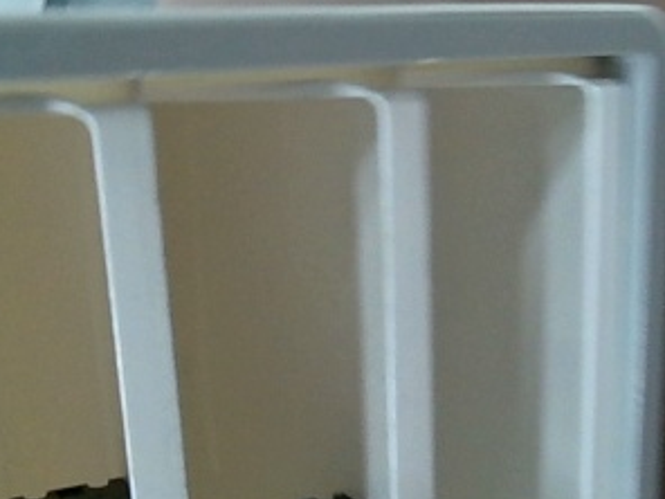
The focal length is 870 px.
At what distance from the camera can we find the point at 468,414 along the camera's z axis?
0.318m

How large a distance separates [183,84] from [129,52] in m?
0.023

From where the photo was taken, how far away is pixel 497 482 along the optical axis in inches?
12.10

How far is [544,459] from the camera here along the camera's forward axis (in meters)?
0.281

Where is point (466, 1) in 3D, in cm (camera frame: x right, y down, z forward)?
(5.1, -9.4, 32.7)

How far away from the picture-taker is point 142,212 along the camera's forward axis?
0.183m

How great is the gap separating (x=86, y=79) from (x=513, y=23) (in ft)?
0.346

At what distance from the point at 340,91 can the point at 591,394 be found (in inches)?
4.76

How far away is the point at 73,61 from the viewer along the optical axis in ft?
0.516

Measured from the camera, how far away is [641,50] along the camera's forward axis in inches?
9.15

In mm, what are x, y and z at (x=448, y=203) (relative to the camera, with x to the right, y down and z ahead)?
(41, -16, 310)

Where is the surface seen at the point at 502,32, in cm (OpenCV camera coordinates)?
(4.1, -5.3, 21.0)

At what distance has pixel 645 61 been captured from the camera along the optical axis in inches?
9.21

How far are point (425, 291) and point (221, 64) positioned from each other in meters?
0.078

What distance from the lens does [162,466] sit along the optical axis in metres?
0.196

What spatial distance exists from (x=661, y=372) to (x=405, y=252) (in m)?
0.099

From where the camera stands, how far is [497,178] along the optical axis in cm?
28.3
